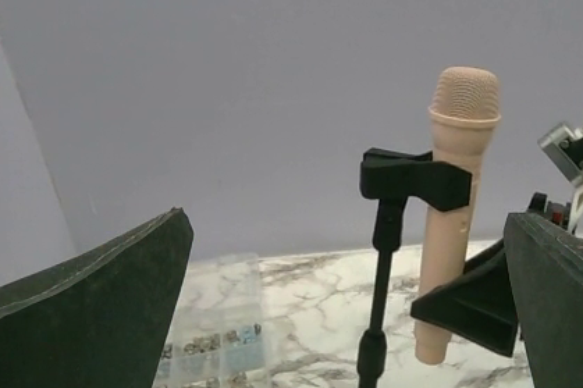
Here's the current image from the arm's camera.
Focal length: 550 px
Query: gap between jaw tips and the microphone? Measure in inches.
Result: 9.0 in
